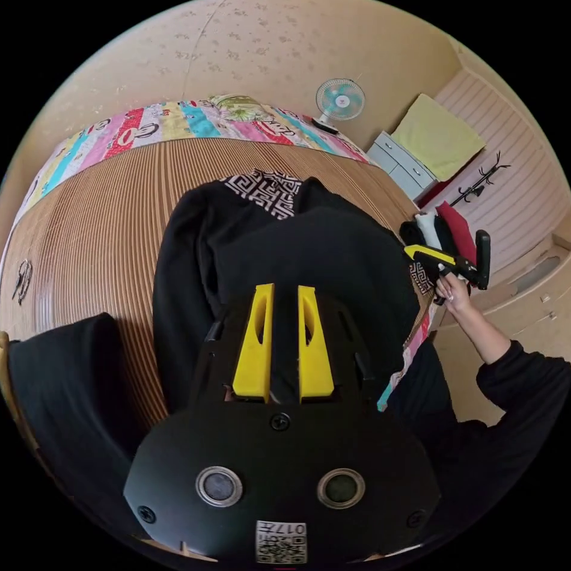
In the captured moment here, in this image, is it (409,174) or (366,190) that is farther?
(409,174)

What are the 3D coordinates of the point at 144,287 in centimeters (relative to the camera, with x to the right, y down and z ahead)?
(-20.1, 0.2, 19.3)

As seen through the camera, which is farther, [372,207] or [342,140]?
[342,140]

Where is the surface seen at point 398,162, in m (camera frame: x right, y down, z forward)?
(1.278, -1.403, 1.369)

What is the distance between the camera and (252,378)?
0.06 m

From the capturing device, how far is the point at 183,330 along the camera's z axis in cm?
18.4

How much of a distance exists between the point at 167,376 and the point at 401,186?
232.4cm

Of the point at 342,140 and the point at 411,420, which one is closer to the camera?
the point at 411,420

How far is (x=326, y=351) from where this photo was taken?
76mm

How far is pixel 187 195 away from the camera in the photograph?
0.26 m

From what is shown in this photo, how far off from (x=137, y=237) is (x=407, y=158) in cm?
233.5

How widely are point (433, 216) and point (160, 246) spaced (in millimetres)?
848

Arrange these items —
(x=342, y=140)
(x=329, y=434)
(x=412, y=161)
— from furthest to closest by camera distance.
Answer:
(x=412, y=161) → (x=342, y=140) → (x=329, y=434)

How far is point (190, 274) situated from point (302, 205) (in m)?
0.28

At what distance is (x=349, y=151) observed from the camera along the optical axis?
0.85 m

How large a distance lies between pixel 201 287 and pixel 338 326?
7.34 inches

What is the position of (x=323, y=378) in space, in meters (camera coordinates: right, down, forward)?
(0.016, 0.039, 0.064)

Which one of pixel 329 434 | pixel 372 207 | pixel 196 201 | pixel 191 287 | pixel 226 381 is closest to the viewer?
pixel 329 434

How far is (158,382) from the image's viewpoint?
0.502ft

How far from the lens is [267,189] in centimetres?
34.6

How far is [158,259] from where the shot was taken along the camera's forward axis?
0.21 m

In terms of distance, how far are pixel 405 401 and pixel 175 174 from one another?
0.87 metres

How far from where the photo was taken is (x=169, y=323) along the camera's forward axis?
0.598 ft
